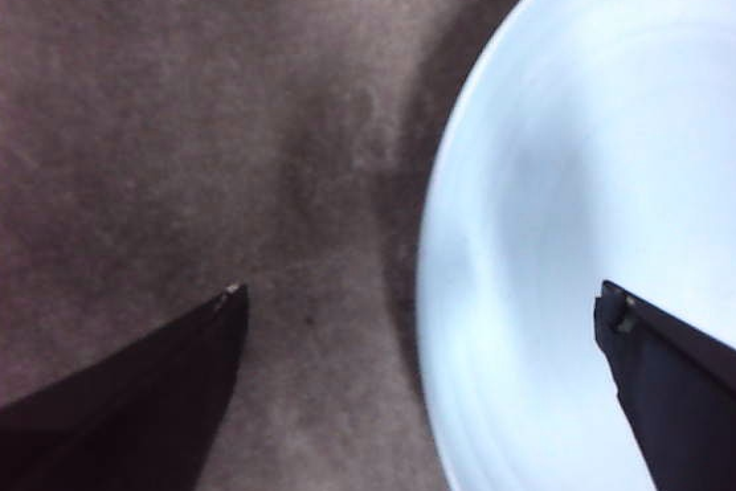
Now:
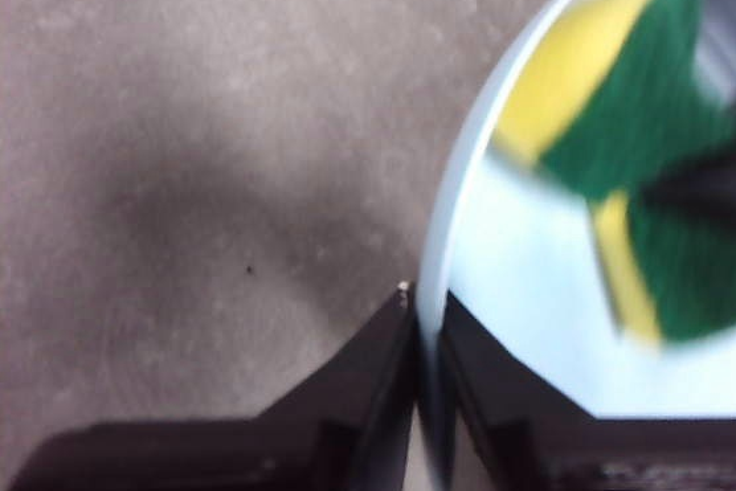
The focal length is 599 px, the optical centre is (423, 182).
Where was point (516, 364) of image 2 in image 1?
on the gripper
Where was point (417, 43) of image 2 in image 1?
out of view
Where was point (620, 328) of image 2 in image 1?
out of view
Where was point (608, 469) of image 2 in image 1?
on the gripper
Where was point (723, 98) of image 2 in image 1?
out of view
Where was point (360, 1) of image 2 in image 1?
out of view
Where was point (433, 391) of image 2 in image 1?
on the gripper
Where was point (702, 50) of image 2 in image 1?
out of view
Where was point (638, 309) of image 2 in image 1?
out of view
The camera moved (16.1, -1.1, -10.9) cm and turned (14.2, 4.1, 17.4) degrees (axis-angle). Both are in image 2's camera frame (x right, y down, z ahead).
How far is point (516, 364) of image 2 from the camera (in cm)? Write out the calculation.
In image 1: it moves with the camera, so can't triangulate
Estimated depth: about 9.3 cm
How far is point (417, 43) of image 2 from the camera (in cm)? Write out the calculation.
In image 1: out of view, so can't triangulate
Estimated depth: about 38.4 cm
